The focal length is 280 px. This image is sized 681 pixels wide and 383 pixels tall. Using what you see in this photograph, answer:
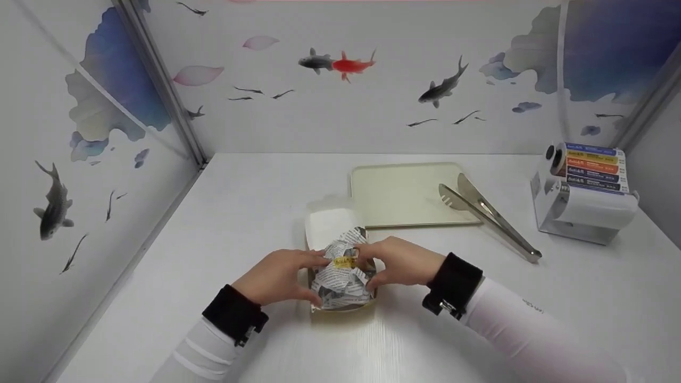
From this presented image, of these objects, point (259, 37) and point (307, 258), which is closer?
point (307, 258)

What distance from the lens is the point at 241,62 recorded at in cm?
72.2

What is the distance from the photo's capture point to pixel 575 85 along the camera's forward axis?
2.222 ft

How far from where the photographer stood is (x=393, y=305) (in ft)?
1.663

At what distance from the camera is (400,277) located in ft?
1.425

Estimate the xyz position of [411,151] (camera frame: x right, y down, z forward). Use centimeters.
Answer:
(22.7, -11.6, 84.3)

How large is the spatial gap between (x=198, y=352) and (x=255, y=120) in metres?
0.629

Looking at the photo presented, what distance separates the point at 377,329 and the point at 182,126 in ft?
2.487

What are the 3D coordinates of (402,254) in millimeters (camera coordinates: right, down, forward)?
(102, 97, 431)

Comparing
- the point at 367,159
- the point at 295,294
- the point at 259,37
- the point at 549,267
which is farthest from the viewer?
the point at 367,159

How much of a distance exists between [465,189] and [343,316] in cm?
41.9

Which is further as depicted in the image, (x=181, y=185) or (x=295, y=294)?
(x=181, y=185)

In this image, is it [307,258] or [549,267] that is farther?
[549,267]

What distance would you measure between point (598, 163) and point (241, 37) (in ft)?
2.719

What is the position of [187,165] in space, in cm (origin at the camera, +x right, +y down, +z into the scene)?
(-46.2, -7.8, 88.2)

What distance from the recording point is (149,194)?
735mm

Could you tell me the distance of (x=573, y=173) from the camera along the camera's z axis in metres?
0.567

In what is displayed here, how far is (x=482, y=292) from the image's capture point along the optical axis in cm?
37.5

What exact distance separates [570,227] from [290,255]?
597 millimetres

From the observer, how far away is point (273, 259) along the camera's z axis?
1.527 ft

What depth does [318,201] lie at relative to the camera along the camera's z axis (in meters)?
0.647

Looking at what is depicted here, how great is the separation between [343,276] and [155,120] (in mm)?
650

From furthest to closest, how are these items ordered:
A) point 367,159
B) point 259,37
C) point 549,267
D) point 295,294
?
point 367,159
point 259,37
point 549,267
point 295,294
